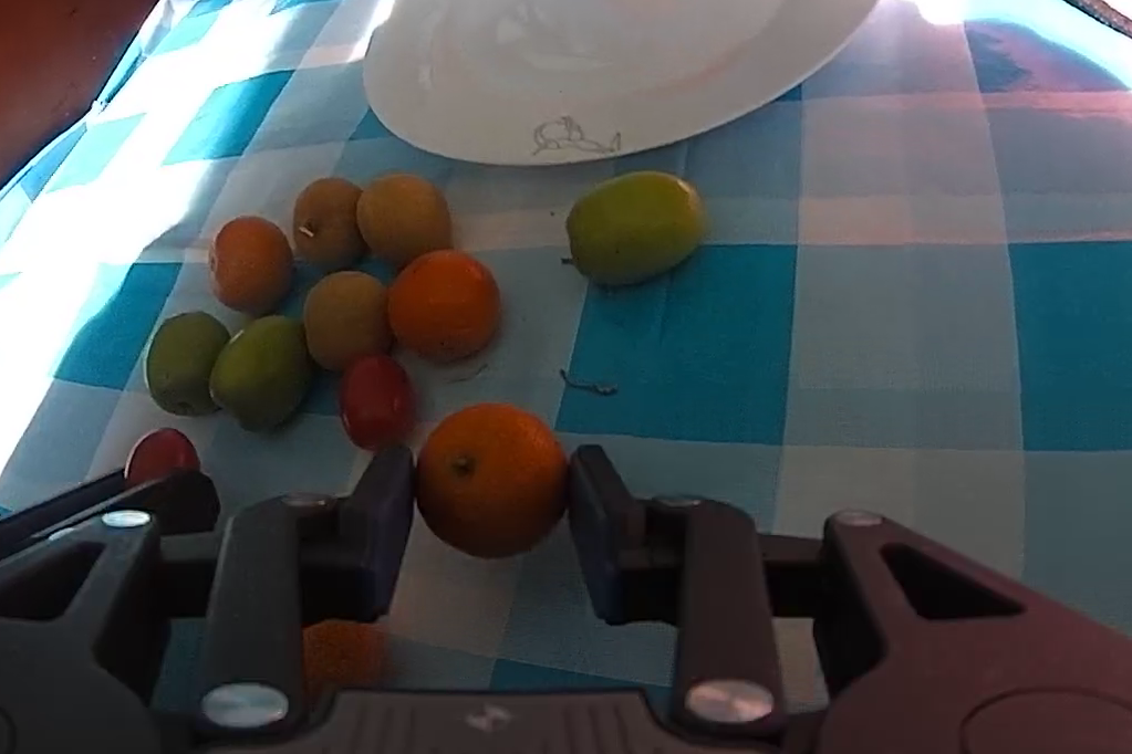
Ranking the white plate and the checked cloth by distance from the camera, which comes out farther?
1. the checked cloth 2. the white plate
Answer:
2
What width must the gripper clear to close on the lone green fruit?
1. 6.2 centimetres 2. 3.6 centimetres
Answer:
2
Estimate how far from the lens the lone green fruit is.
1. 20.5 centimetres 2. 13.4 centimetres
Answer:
1
